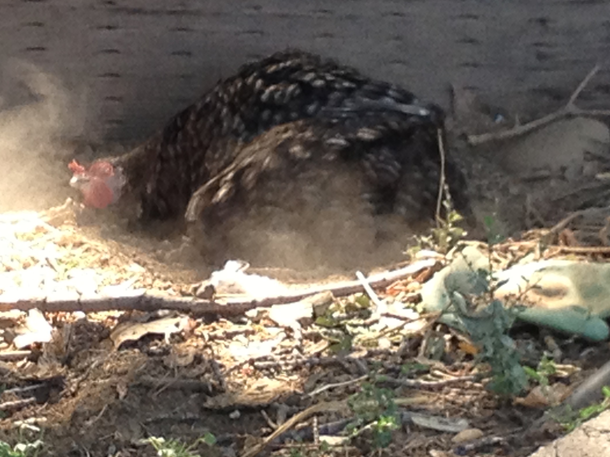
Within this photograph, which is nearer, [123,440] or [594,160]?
[123,440]

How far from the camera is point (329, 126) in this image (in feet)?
12.7

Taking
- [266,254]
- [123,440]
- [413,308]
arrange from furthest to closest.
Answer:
1. [266,254]
2. [413,308]
3. [123,440]

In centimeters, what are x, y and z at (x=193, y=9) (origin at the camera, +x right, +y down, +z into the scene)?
(-49, -97, 441)

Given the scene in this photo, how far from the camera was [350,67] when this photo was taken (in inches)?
175

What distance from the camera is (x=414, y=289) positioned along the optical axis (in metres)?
3.25

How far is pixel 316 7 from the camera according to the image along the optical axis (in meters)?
4.45

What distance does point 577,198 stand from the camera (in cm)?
414

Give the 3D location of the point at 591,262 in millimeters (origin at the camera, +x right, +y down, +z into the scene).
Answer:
(939, 111, 3283)

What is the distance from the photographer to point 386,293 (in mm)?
3256

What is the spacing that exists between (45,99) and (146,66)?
49cm

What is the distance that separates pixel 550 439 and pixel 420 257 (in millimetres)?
1044

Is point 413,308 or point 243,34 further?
point 243,34

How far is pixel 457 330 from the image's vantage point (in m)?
2.92

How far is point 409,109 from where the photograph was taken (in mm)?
3961

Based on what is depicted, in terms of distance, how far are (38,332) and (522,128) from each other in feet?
7.90

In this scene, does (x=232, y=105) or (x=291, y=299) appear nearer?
(x=291, y=299)

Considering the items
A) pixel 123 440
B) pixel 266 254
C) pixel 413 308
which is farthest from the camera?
pixel 266 254

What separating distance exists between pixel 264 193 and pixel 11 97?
4.83ft

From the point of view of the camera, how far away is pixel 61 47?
175 inches

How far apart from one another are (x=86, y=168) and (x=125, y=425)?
2.05m

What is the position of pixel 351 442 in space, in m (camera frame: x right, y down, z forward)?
(0.12, 0.54, 2.52)

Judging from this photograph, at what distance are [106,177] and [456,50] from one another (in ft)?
5.49
